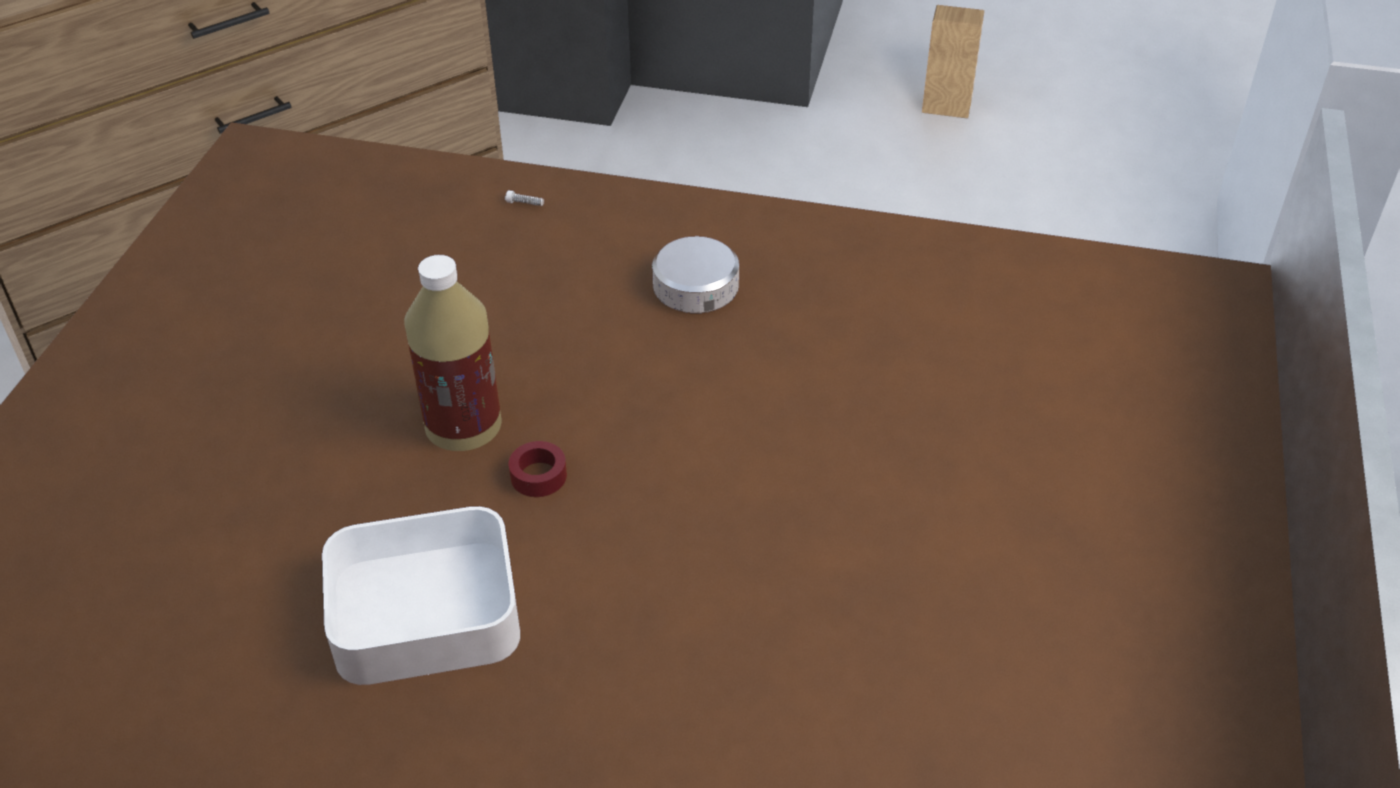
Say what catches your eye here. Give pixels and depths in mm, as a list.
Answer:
- tray (419,595): 1190 mm

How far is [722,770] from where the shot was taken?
1077mm

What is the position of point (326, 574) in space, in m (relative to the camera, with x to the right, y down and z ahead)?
(-0.293, 0.142, 1.152)

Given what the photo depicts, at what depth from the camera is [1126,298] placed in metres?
1.454

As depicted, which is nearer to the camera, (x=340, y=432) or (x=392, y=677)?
(x=392, y=677)

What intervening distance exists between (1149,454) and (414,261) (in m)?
0.743

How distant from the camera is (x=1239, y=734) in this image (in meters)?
1.097

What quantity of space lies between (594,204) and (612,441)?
1.156 ft

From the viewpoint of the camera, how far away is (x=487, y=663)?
1.145m

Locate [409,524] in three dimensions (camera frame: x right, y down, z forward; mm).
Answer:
(-237, 106, 1196)

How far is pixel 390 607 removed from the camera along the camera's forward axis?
118.2 cm

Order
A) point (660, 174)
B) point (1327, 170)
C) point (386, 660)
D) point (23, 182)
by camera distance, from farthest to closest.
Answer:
point (660, 174) → point (23, 182) → point (1327, 170) → point (386, 660)

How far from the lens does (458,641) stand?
1119 millimetres

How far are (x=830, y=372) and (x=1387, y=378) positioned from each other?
1.739 metres

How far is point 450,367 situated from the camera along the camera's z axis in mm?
1239

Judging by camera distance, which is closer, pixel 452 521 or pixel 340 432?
pixel 452 521

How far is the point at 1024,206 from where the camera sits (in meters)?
3.071

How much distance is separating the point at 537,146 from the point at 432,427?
2.023m
